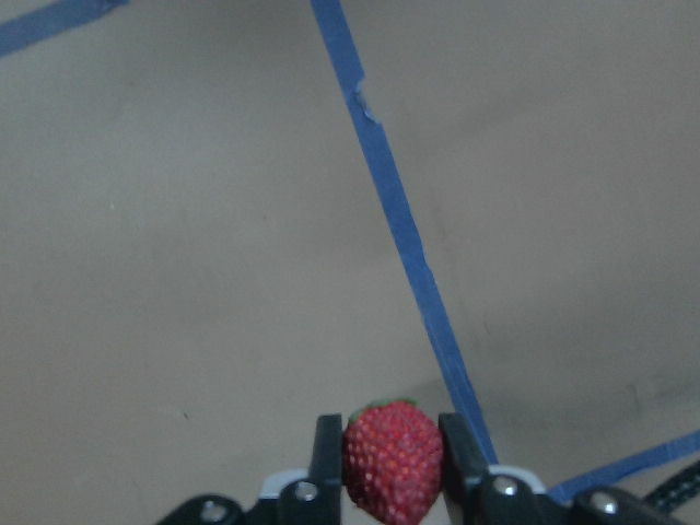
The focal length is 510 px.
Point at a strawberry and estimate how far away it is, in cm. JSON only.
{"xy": [392, 442], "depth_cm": 13.2}
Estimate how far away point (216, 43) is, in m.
0.180
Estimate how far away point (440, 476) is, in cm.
13.5
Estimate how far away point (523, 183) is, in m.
0.196
